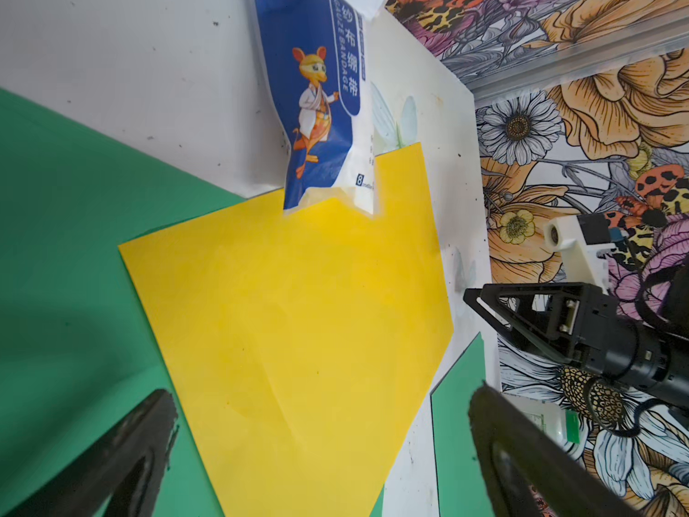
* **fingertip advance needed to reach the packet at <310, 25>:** 104 mm
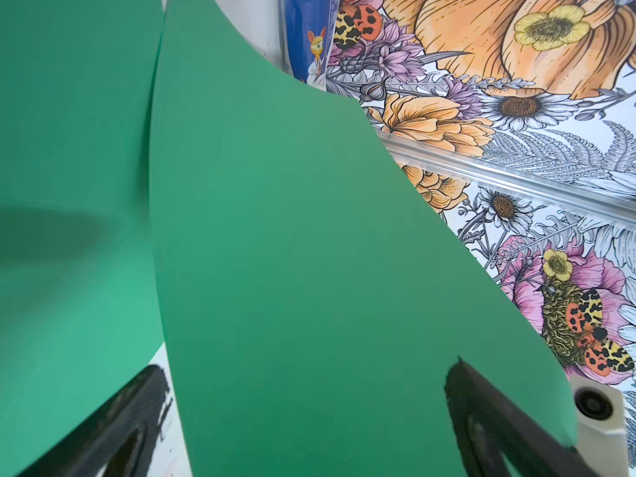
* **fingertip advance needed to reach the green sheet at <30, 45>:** 20 mm
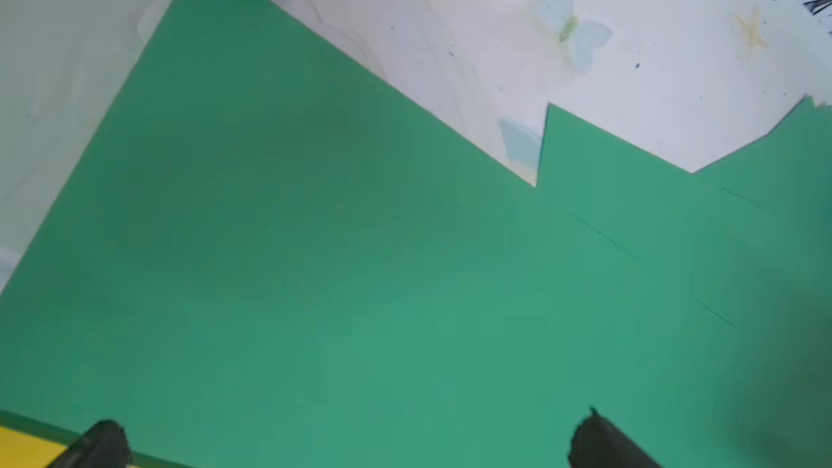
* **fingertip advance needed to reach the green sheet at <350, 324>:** 54 mm
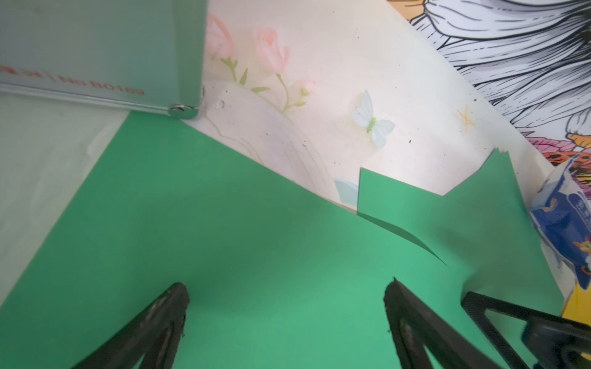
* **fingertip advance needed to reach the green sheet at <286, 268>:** 23 mm
